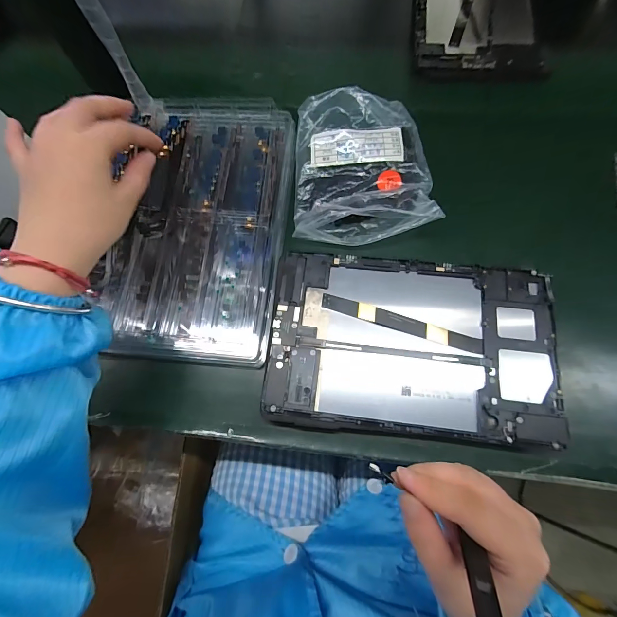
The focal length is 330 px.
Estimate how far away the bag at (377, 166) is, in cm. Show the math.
Edge pixels: (354, 86), (354, 247)
Real span ≈ 16.8 cm
Span in the image = 247 - 86 = 161 px
Depth = focal length * real span / span in the image = 330 * 16.8 / 161 = 34.4 cm
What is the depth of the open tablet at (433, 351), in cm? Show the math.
Edge pixels: (271, 338), (557, 361)
Real span ≈ 24.7 cm
Span in the image = sqrt((557 - 271)^2 + (361 - 338)^2) = 287 px
Depth = focal length * real span / span in the image = 330 * 24.7 / 287 = 28.4 cm
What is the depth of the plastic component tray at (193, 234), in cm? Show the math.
Edge pixels: (193, 100), (193, 361)
Real span ≈ 25.4 cm
Span in the image = 361 - 100 = 261 px
Depth = focal length * real span / span in the image = 330 * 25.4 / 261 = 32.1 cm
